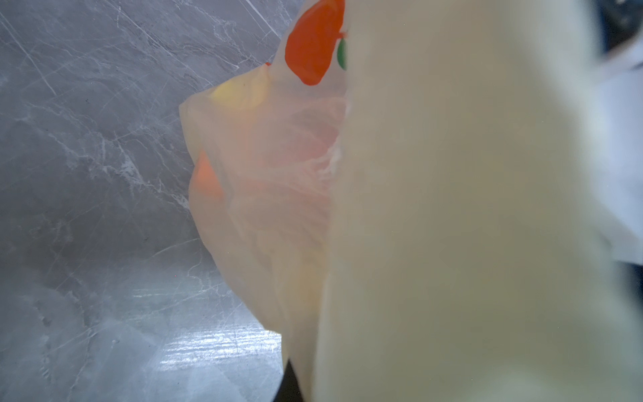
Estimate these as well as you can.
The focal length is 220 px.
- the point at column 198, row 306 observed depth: 21.6 cm
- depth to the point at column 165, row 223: 21.9 cm
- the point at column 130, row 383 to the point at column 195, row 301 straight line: 7.6 cm
